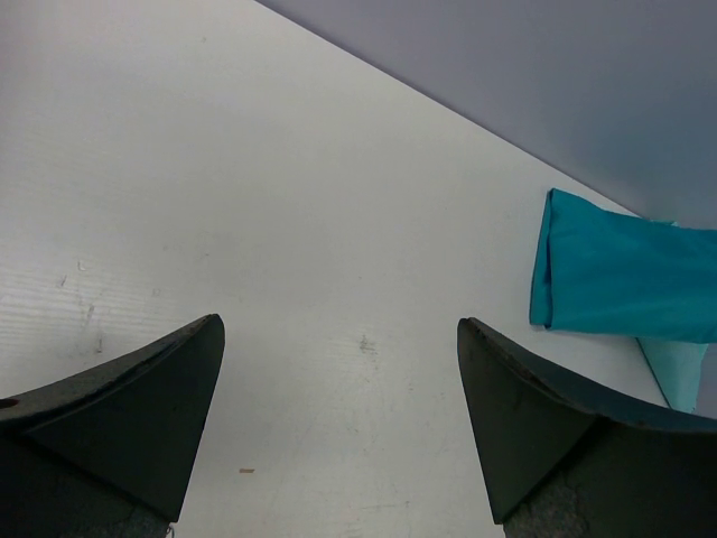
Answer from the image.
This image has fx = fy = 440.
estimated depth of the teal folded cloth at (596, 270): 527 millimeters
